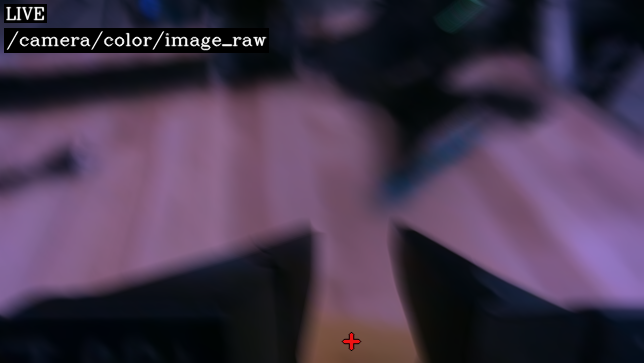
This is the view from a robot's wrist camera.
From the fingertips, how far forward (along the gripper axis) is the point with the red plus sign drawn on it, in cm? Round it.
6 cm
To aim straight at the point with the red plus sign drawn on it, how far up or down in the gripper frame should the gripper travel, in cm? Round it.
down 11 cm
